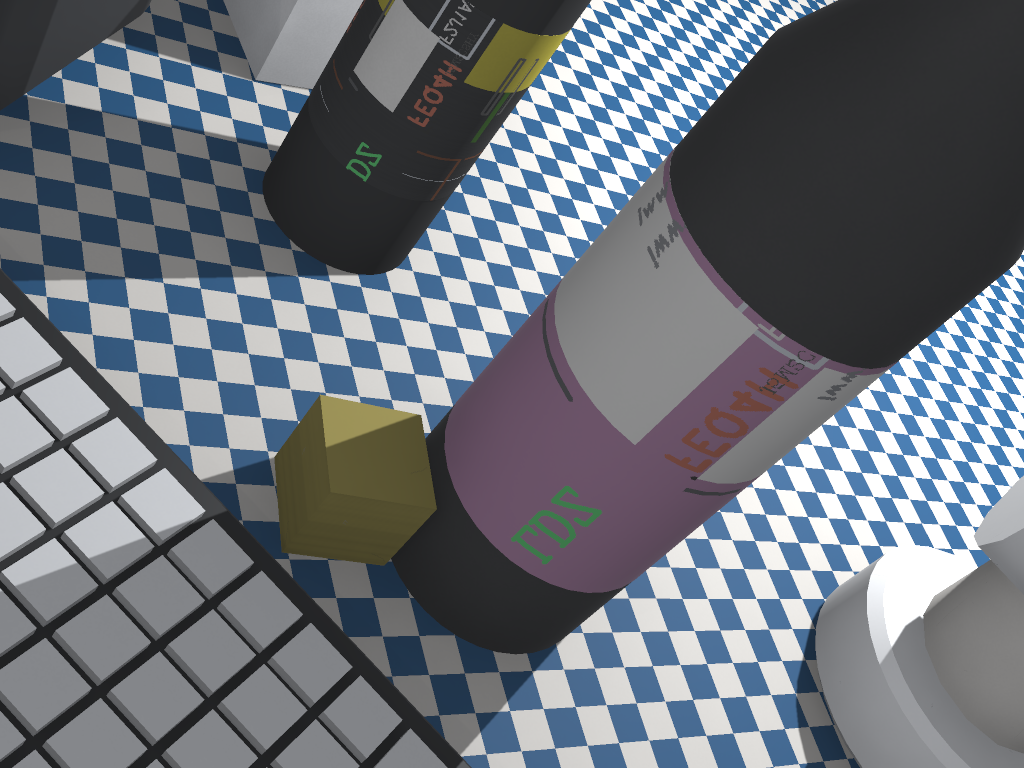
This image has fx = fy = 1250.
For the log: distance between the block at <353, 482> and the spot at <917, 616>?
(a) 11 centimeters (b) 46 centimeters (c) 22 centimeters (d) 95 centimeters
(c)
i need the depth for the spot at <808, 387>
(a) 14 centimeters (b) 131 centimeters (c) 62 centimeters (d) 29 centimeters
(d)
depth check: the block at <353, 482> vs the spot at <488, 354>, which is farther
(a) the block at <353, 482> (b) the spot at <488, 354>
(b)
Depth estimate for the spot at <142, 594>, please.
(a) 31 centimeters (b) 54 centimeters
(a)
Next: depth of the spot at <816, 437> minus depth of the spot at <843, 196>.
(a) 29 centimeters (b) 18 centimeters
(a)
